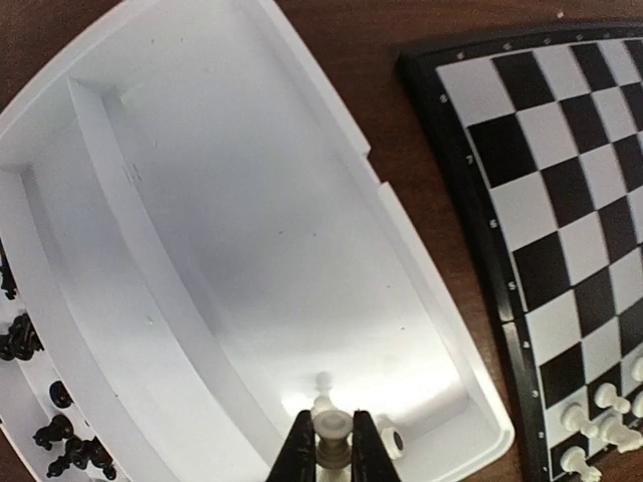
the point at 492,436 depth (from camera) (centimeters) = 13
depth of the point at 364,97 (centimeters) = 16
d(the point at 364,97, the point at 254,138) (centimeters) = 6
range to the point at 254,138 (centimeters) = 16
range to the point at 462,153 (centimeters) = 14
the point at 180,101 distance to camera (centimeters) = 15
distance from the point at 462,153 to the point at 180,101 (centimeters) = 14
